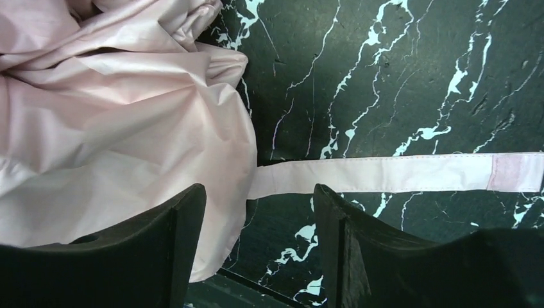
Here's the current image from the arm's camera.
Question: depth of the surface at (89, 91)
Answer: 15.6 centimetres.

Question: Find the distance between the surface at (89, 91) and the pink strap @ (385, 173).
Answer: 21.0 centimetres.

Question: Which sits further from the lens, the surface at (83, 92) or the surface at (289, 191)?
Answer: The surface at (289, 191).

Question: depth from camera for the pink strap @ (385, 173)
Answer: 22.1 centimetres.

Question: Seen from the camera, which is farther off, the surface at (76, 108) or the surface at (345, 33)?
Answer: The surface at (345, 33).

